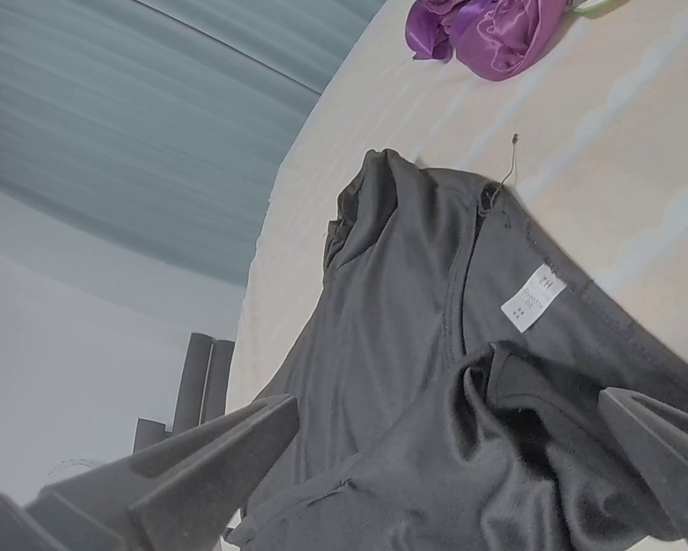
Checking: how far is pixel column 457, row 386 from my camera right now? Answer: 5.6 in
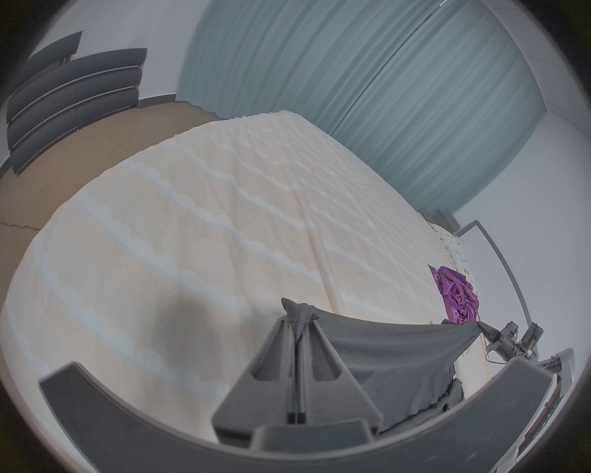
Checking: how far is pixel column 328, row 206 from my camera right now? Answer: 13.5 in
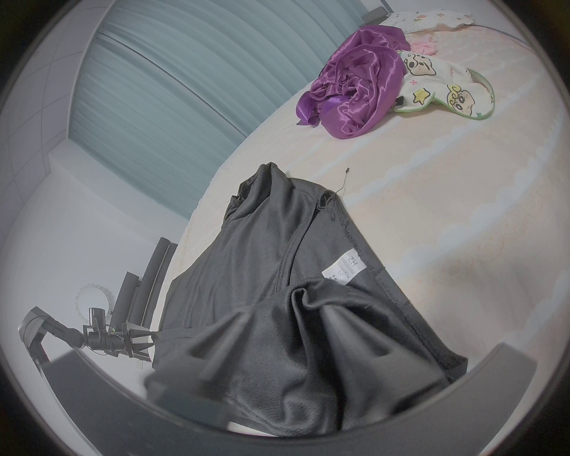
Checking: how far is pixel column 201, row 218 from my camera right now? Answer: 24.4 in
